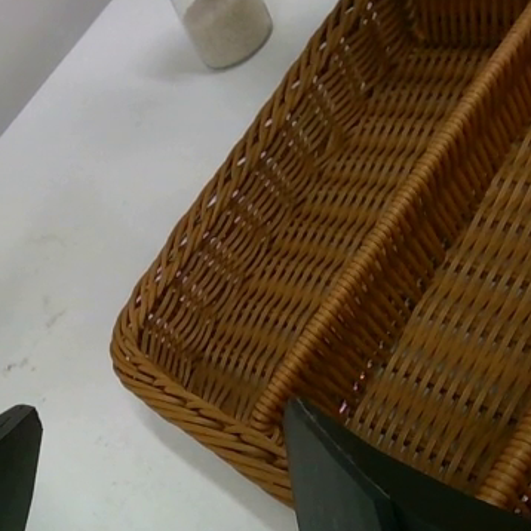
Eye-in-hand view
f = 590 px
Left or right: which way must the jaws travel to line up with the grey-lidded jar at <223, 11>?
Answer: right
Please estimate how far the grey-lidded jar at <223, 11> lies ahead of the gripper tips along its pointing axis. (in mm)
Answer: 372
